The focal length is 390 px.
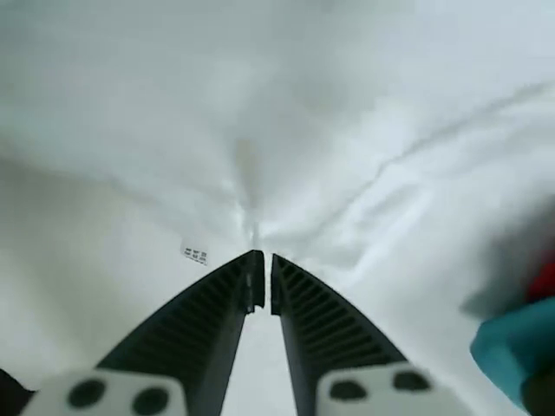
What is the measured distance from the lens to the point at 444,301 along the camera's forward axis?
0.187 metres

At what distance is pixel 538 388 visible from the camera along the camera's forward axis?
150 millimetres

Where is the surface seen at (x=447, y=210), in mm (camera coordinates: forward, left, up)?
(163, -67, -1)

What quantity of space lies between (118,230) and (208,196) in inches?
1.86

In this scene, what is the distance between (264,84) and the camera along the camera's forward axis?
0.468 feet

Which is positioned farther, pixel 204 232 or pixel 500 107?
pixel 204 232

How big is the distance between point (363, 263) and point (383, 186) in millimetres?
40

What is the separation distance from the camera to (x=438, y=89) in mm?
140

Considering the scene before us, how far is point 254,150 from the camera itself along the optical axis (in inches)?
6.13

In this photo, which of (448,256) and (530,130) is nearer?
(530,130)

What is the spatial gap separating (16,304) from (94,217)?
3.02 inches

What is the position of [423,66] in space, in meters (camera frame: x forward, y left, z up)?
(0.136, -0.047, 0.049)

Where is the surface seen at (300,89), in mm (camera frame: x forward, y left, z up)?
(143, -5, 43)

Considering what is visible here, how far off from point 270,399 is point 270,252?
10.3 centimetres

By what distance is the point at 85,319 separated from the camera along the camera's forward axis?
20.6 cm

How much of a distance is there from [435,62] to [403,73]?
0.011m

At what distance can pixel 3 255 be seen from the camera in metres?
0.188

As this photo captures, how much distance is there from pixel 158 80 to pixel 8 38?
0.055 metres

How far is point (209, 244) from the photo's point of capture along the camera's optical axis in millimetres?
179

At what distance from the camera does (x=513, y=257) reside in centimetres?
17.2

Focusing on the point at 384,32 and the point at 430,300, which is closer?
the point at 384,32
